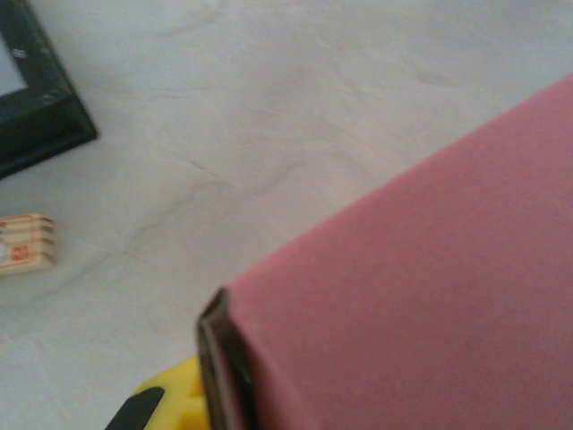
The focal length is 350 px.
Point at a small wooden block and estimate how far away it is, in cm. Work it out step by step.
Position in the image: (22, 243)
Endpoints: (27, 214), (27, 270)
Size in the image = 270 − 214 = 56 px
Real size ≈ 3.0 cm
Depth = focal length × real size / size in the image = 350 × 3.0 / 56 = 18.8 cm
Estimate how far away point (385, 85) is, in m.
0.265
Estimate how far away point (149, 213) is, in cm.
21.3
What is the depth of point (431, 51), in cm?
28.1
